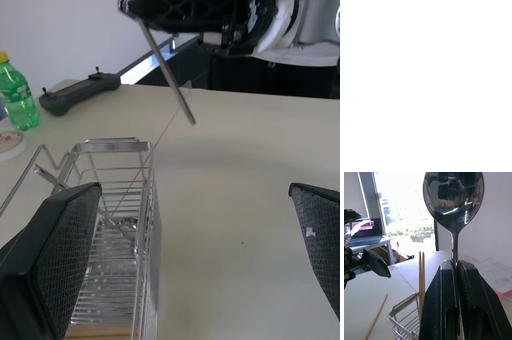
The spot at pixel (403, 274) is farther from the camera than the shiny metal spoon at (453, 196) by 567 millimetres.
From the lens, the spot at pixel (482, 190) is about 105 millimetres away.
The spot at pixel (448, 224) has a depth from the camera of 110 millimetres.
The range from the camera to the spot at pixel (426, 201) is 110 millimetres.
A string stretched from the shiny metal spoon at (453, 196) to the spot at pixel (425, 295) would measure 79 millimetres.
